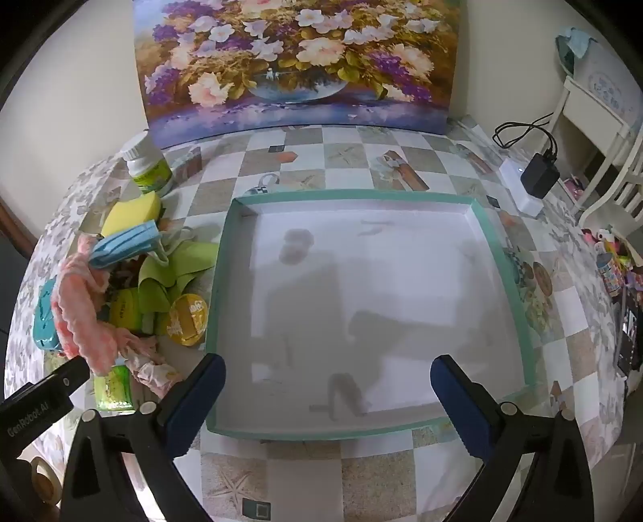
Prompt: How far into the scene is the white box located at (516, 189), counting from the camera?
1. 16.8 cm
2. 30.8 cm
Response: 2.

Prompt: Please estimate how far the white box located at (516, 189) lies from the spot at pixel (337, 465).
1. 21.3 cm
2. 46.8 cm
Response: 2.

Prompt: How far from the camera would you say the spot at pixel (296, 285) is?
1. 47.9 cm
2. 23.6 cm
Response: 2.

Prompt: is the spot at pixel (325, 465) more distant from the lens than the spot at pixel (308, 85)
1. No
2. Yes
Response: 1.

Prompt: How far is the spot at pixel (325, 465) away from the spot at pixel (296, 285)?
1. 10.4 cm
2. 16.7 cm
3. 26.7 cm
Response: 2.

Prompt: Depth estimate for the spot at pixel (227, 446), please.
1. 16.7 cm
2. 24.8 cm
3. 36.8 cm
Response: 1.

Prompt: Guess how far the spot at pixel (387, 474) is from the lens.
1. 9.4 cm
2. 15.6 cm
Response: 2.

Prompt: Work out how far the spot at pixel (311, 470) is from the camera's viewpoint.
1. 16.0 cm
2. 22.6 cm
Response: 1.

